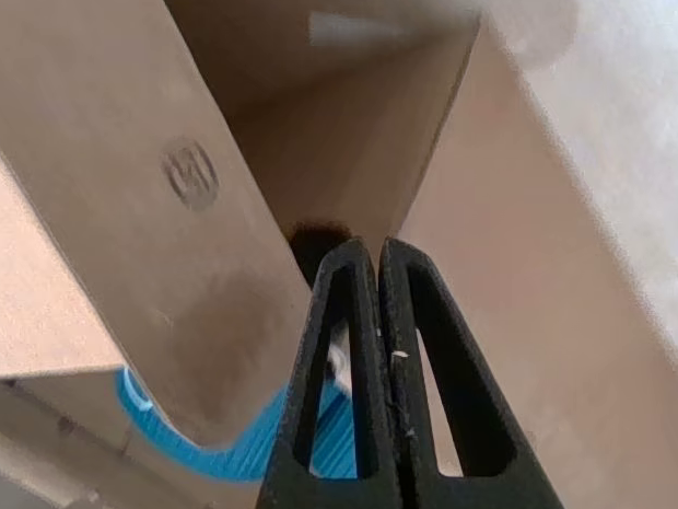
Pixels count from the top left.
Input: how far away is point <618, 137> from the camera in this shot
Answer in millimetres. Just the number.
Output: 232
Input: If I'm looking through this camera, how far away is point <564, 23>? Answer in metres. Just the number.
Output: 0.209
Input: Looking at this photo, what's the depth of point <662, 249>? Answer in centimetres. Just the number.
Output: 26.1
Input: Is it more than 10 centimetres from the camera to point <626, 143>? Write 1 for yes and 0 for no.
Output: 1
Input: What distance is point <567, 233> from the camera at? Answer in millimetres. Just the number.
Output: 242
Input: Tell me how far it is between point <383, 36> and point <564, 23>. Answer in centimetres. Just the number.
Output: 5.6
